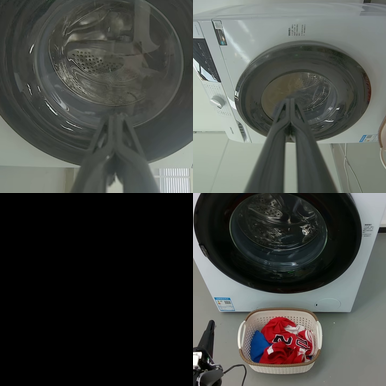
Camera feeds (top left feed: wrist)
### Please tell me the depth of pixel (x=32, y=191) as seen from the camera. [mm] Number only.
1170

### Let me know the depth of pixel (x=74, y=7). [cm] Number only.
41.9

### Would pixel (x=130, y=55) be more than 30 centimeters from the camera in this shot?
Yes.

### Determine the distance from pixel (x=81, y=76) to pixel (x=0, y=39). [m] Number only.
0.181

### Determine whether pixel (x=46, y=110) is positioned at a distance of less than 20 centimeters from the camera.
No.

